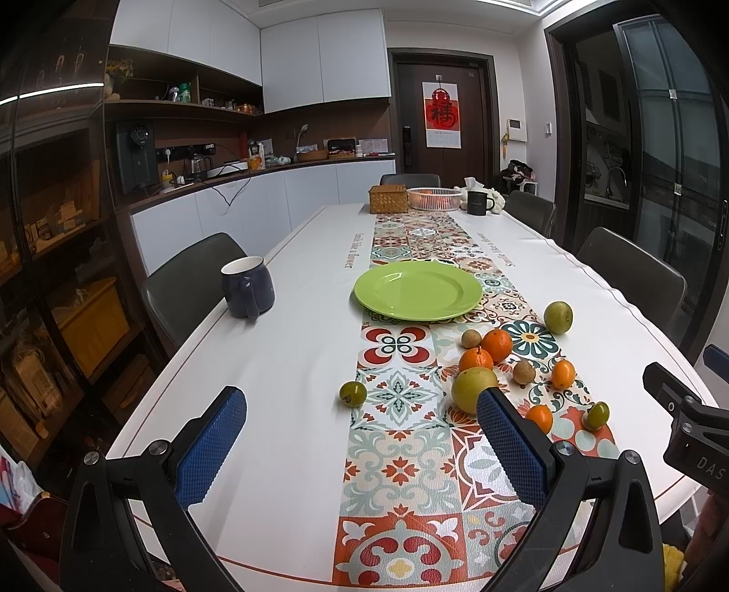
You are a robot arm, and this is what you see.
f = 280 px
Depth to point <244, 120>, please.
A) 72.5cm
B) 114.4cm
C) 180.6cm
C
Give an estimate of the distance between point <289, 166> and point <244, 120>.
A) 62.1cm
B) 106.4cm
C) 182.4cm
A
Not the pixel distance, the real one: how far is point <306, 444> from point <248, 525>?
A) 6.1cm
B) 16.7cm
C) 27.8cm
D) 10.1cm
D
Looking at this photo, what's the depth of point <270, 139>?
A) 356.7cm
B) 72.7cm
C) 209.9cm
D) 123.5cm
C
What's the depth to point <248, 525>?
A) 16.8cm
B) 11.6cm
A
Do you think point <289, 166> or point <381, 531> is closer to the camera?
A) point <289, 166>
B) point <381, 531>
B
Is the camera more than 11cm away from point <306, 444>?
A) No
B) Yes
B
